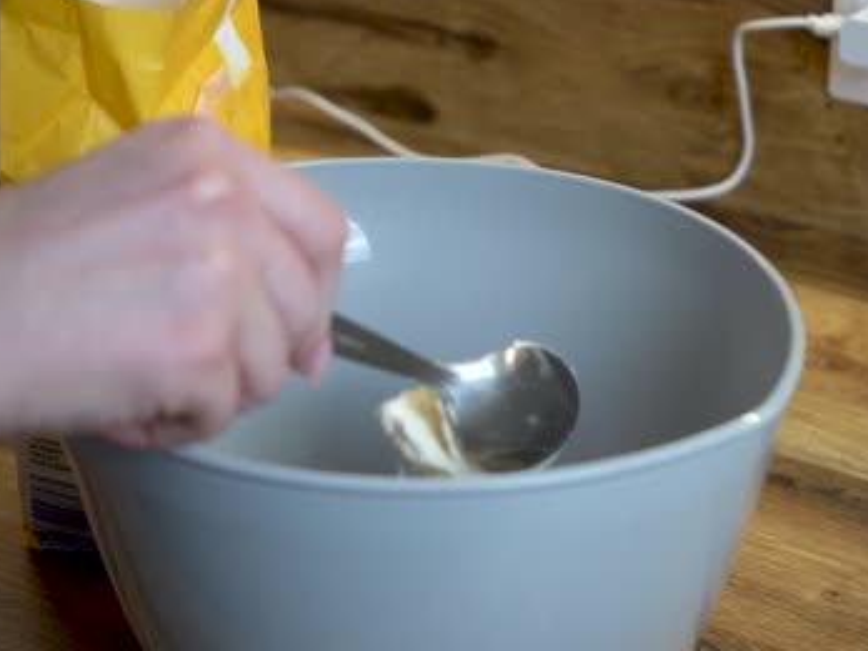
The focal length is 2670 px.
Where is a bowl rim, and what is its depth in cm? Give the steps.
Pixel: (564, 471)
Edge pixels: (158, 451), (804, 331)
Size in the image = √((804 - 158)² + (451 - 331)²) = 657 px
Actual size ≈ 20.8 cm
Depth = focal length · actual size / size in the image = 2670 · 20.8 / 657 = 84.5 cm
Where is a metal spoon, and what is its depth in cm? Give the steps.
Pixel: (484, 396)
Edge pixels: (333, 334), (571, 429)
Size in the image = √((571 - 333)² + (429 - 334)²) = 256 px
Actual size ≈ 9.6 cm
Depth = focal length · actual size / size in the image = 2670 · 9.6 / 256 = 100.1 cm
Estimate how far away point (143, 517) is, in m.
0.875
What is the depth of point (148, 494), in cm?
86.6
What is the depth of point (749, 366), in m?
0.969
